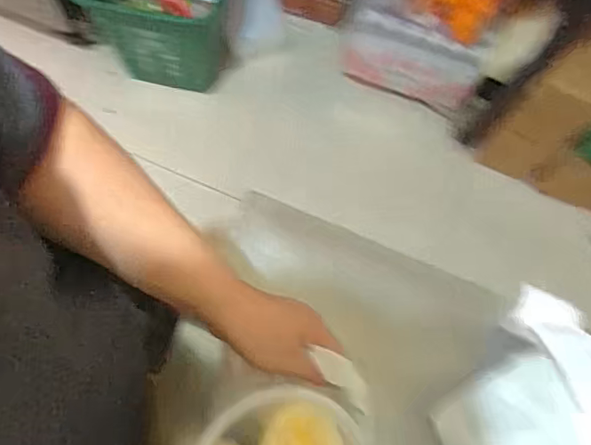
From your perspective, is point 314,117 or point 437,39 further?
point 314,117

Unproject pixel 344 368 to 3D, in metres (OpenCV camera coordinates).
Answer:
(0.040, 0.119, 0.420)

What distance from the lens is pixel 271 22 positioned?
144.6 centimetres

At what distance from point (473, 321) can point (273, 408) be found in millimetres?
261

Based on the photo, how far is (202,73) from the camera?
134.3cm

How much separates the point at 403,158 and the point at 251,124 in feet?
1.518

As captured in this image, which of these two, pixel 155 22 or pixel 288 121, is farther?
pixel 288 121

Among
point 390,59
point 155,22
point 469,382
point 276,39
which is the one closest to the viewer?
point 469,382

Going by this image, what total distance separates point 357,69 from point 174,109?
554mm

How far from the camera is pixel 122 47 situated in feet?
4.137

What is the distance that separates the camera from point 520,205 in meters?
1.387

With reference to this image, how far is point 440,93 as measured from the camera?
1300mm

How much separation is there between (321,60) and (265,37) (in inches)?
6.99

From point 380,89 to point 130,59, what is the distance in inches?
27.06

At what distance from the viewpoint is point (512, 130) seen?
1.306 m

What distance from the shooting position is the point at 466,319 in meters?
0.546

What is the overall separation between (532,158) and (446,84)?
301 millimetres

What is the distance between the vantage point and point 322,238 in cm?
57.4

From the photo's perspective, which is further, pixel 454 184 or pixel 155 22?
pixel 454 184

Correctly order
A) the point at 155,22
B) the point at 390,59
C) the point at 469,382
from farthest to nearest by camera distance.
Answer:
the point at 390,59
the point at 155,22
the point at 469,382

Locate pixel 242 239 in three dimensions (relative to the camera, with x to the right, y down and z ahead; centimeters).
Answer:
(-6.2, 1.9, 57.4)

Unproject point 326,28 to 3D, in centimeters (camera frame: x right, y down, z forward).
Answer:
(8.4, -53.4, 138.2)

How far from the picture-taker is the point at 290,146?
154.7cm
